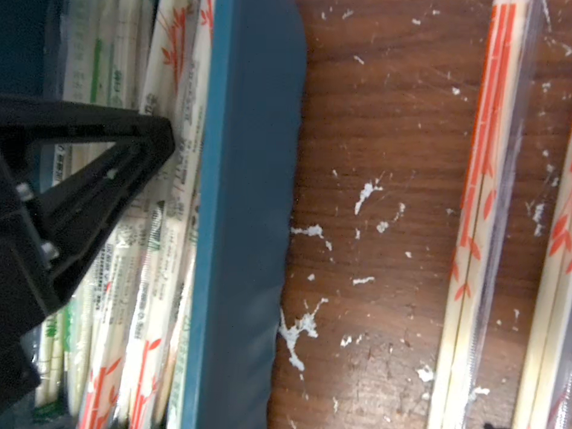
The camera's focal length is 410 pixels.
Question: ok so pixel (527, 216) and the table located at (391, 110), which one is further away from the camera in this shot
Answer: table located at (391, 110)

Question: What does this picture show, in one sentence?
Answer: A black gripper reaches over a blue container of wrapped chopsticks, with more wrapped chopsticks lying on a brown wood-grain surface.

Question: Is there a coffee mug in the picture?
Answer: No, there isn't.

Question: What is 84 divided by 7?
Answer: 12

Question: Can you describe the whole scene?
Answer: On the left, a blue container holds many wrapped chopsticks, with a black gripper above them. To the right is a brown wood-grain surface with scattered white flecks and worn patches. More chopsticks in clear wrappers with red printed designs lie along the right side.

